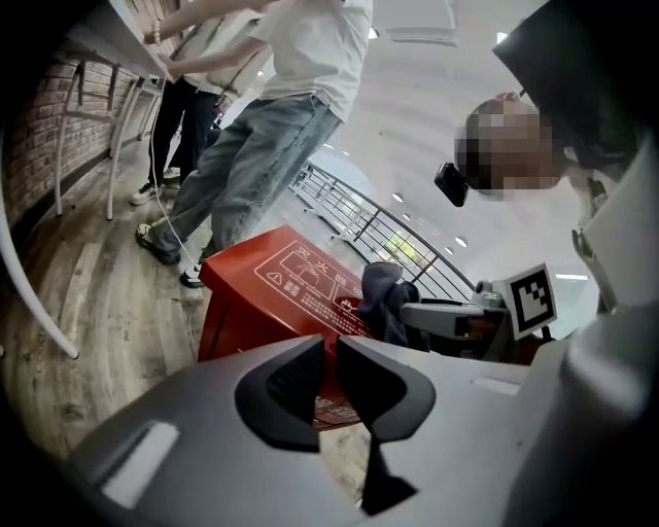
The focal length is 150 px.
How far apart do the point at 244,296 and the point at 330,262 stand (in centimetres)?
17.7

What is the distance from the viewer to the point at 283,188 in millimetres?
570

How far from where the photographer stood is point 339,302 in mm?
216

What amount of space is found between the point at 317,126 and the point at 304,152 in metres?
0.104

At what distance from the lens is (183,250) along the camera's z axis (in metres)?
0.671

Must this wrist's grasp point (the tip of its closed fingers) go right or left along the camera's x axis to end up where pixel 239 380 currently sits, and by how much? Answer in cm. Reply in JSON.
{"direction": "left", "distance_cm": 4.5}

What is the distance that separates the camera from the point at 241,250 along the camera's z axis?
173 millimetres

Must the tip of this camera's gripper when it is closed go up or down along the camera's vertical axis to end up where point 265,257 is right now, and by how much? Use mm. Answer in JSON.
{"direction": "up", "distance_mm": 58}

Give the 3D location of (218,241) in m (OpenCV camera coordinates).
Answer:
(-0.490, -0.090, 0.605)

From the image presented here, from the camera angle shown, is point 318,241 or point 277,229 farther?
point 318,241

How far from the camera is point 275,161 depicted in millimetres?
440

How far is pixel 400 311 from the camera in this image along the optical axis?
19.0 cm

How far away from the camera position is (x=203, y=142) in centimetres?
83.3

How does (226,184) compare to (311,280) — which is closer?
(311,280)

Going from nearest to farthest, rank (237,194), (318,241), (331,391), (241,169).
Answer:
(331,391), (241,169), (237,194), (318,241)

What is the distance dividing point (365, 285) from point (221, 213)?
1.969 ft

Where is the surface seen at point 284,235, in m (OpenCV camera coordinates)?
(-0.078, -0.046, 0.265)

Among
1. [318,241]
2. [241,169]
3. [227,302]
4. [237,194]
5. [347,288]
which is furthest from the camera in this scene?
[318,241]

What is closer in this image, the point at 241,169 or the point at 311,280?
the point at 311,280

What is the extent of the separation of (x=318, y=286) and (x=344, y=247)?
2653 millimetres

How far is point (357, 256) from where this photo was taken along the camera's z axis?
2908mm

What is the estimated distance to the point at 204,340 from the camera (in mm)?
194

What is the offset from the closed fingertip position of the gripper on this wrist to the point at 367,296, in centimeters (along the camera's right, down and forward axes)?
(4.7, -0.2, 11.0)

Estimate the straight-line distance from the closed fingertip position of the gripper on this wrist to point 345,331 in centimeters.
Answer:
7.6

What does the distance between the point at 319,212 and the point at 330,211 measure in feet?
0.894

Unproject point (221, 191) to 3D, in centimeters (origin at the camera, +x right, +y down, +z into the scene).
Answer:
(-43.4, -28.3, 52.7)

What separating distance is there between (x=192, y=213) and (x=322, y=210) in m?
3.384
